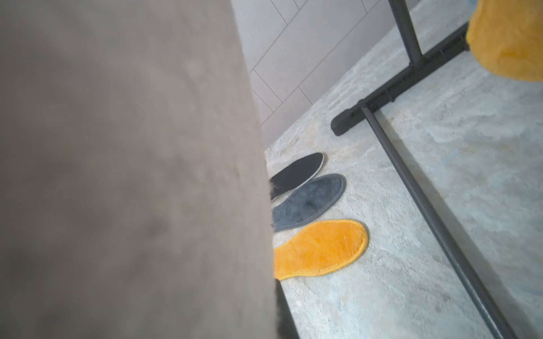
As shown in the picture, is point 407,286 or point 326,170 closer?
point 407,286

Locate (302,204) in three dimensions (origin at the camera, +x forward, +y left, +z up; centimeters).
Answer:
(38.3, -7.9, -4.7)

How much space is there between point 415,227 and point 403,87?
0.238 metres

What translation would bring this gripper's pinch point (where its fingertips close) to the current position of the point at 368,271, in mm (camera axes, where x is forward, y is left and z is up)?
(156, -138, -62)

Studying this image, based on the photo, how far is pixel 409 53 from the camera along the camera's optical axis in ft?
1.012

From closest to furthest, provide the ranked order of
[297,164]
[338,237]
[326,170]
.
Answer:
[338,237]
[326,170]
[297,164]

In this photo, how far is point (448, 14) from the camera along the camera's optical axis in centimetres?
34.9

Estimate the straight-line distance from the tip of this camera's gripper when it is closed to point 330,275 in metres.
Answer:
0.230

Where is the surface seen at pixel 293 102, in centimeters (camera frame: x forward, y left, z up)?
(59.7, -9.7, 22.7)

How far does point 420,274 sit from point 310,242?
0.492ft

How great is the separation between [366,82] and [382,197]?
272 mm

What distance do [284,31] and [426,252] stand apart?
52.6 cm

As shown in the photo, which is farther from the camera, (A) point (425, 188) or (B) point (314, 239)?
(B) point (314, 239)

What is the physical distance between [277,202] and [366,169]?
20.3 centimetres

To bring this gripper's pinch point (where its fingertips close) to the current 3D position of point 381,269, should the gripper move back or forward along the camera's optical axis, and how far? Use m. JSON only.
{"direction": "forward", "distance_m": 0.146}

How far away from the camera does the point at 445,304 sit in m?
0.188

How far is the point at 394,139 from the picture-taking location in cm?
30.9

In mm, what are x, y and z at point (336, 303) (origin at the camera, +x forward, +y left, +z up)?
(260, -101, -158)

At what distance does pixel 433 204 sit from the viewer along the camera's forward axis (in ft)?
0.764

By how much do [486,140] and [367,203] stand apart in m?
0.147

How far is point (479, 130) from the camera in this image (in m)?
0.234

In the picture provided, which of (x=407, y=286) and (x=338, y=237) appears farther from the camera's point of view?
(x=338, y=237)

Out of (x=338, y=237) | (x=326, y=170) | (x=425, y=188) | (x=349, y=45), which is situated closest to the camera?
(x=425, y=188)

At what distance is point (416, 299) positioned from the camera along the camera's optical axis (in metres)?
0.205

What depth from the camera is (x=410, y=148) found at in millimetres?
285

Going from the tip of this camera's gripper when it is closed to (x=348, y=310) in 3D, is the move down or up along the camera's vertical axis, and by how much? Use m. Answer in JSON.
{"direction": "down", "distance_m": 0.108}

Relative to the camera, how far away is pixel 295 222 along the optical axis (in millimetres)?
379
